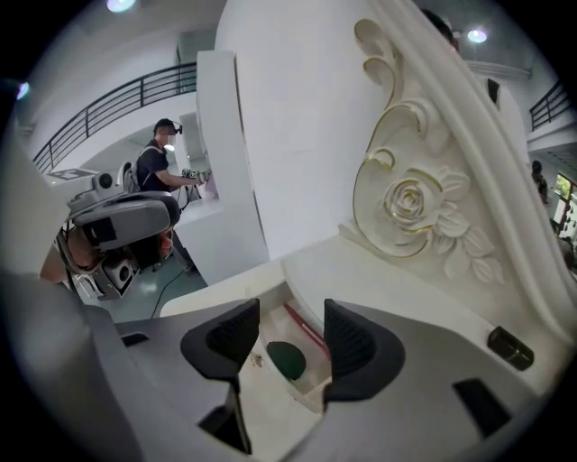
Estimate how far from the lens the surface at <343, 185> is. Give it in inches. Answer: About 10.8in from the camera.
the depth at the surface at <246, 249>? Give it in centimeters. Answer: 112.4cm, roughly.
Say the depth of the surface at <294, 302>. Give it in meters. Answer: Estimated at 0.231m.
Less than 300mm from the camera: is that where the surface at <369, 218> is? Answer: Yes
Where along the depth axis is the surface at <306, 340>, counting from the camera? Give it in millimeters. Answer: Around 172mm.
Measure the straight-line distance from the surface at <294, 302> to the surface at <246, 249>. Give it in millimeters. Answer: About 970mm apart.
